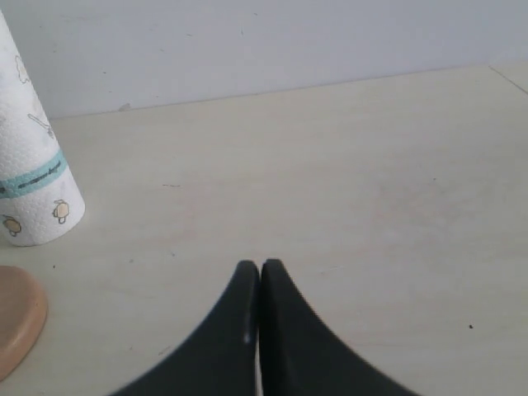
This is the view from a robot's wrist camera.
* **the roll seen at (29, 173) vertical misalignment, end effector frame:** 0.055 m down
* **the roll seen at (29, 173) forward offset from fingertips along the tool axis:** 0.263 m
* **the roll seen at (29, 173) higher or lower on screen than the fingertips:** higher
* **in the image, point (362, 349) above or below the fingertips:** below
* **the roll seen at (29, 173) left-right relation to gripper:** left
